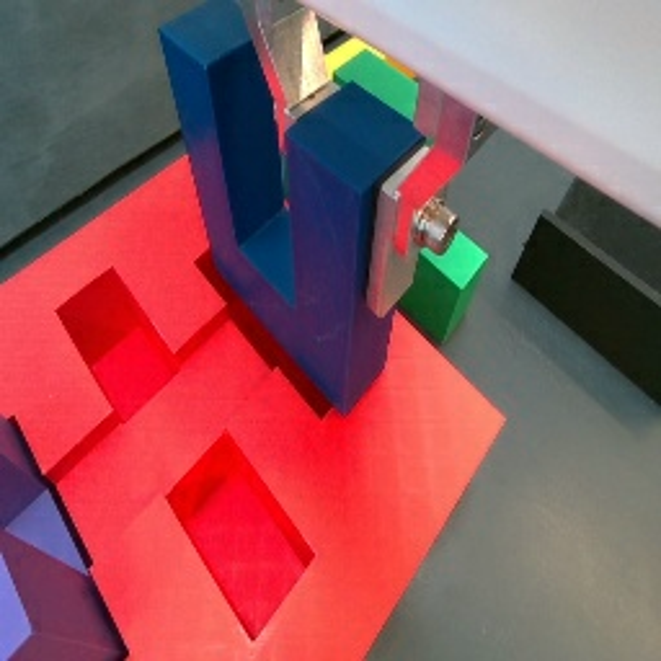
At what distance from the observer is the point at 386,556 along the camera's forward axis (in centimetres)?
16.7

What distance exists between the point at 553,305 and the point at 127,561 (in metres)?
0.287

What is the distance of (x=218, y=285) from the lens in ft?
0.829

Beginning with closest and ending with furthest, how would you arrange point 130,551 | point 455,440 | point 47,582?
point 47,582 → point 130,551 → point 455,440

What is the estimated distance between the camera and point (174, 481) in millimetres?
188

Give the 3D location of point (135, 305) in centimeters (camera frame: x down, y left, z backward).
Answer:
(-1.2, 10.7, -23.0)

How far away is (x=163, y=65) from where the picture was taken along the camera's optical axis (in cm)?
34.7

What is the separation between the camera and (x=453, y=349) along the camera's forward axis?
0.902 ft

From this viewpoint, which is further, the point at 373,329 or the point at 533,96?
the point at 373,329

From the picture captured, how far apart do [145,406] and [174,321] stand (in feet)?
0.118

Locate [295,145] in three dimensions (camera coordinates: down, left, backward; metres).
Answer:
(-0.043, 0.008, -0.122)

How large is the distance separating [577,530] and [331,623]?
15.6 centimetres

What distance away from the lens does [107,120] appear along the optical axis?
327mm

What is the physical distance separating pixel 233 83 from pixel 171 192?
0.122 metres

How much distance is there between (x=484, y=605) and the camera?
0.684 feet

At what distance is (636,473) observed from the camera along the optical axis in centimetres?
24.1

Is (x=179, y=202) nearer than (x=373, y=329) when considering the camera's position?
No

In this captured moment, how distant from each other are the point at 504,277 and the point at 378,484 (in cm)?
18.6

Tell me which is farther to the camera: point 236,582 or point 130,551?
point 236,582

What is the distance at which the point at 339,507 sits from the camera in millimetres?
176

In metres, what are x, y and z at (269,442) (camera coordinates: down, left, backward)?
(0.038, 0.024, -0.187)

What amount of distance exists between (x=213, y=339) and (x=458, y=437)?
132 millimetres

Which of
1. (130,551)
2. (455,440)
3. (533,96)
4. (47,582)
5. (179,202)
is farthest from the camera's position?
(179,202)
